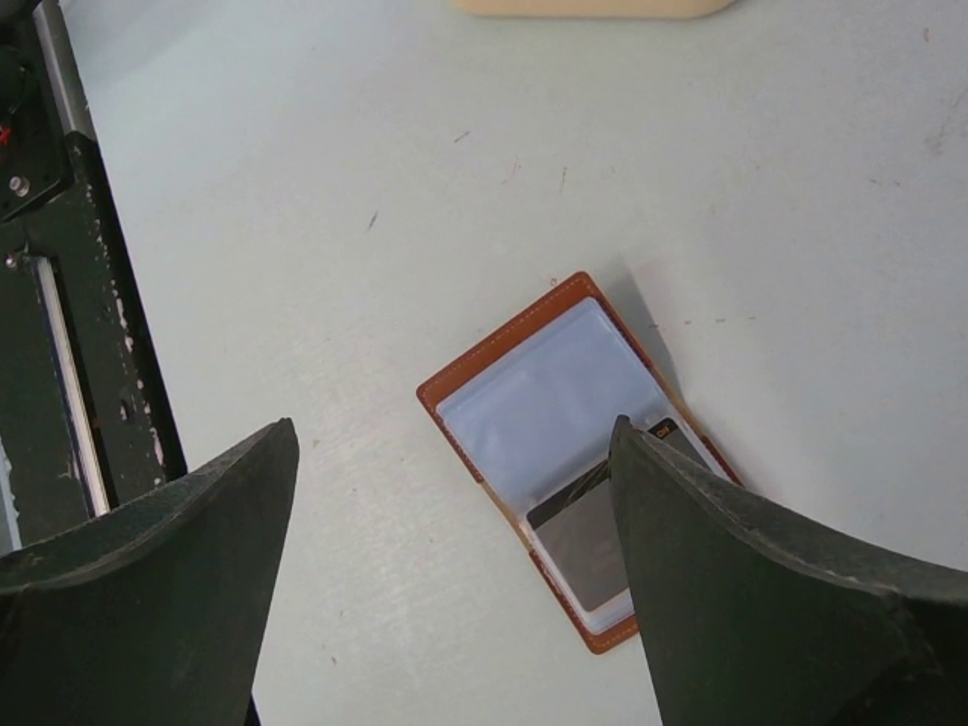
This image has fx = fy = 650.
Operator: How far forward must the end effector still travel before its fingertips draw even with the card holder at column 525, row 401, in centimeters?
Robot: roughly 10.7 centimeters
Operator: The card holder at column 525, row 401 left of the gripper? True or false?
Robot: false
